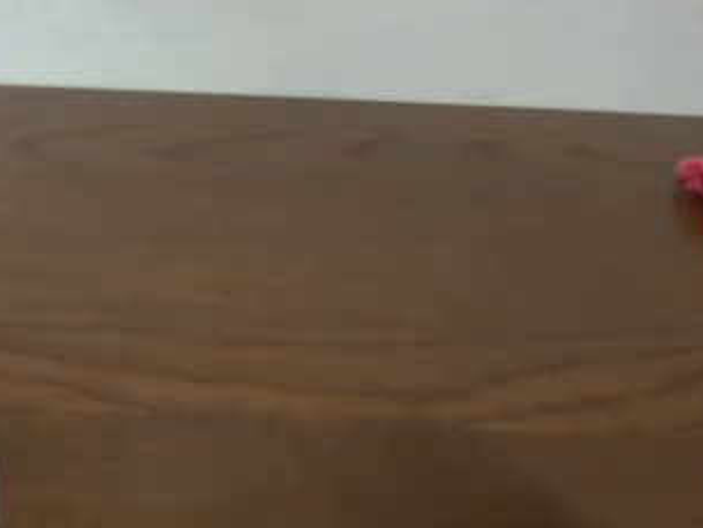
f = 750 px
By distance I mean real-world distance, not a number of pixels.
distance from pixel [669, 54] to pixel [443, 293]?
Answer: 31.3cm
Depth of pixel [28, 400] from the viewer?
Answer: 33.1cm
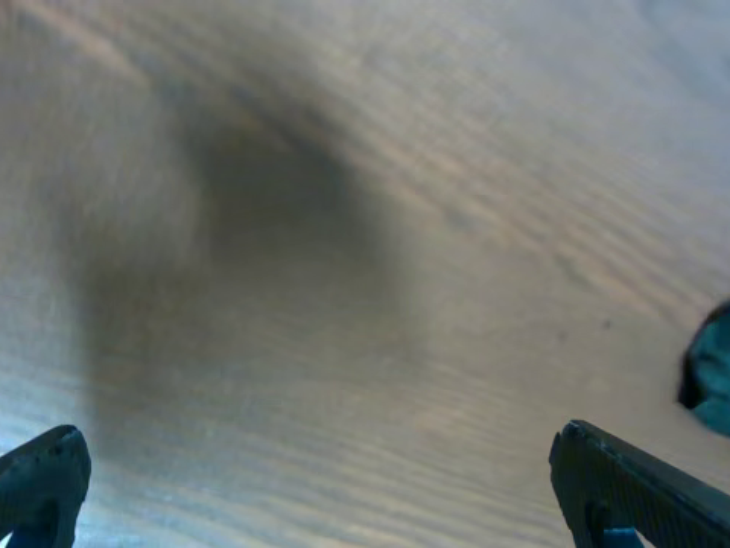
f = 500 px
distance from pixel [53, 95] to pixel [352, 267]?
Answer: 15.1cm
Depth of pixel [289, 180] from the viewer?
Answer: 23.7cm
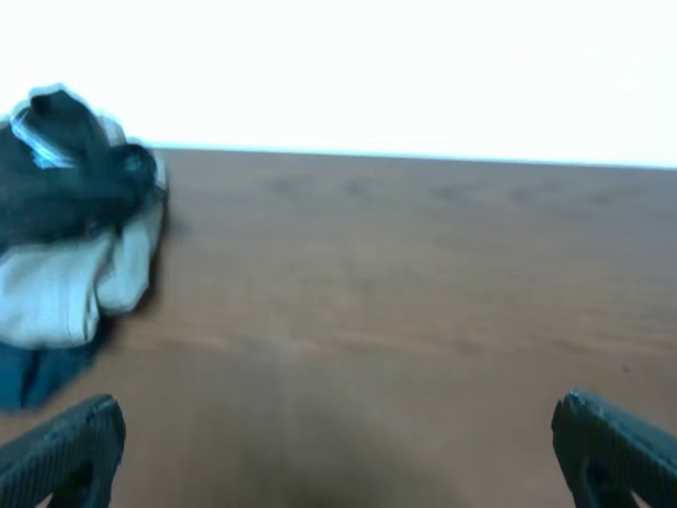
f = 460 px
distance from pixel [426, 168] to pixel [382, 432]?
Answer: 39.4cm
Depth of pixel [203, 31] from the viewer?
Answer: 53.3cm
